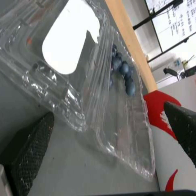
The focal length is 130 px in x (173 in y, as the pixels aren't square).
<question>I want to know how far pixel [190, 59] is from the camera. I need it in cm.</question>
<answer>Around 282 cm.</answer>
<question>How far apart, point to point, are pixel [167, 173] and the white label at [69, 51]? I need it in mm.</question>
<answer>Around 316 mm.</answer>
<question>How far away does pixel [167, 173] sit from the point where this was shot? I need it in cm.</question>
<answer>Around 31 cm.</answer>
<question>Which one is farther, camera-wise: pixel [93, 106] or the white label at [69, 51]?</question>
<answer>Pixel [93, 106].</answer>
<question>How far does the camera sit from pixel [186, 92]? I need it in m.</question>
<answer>Around 0.33 m.</answer>
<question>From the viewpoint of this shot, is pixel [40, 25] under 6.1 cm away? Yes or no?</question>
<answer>No.</answer>
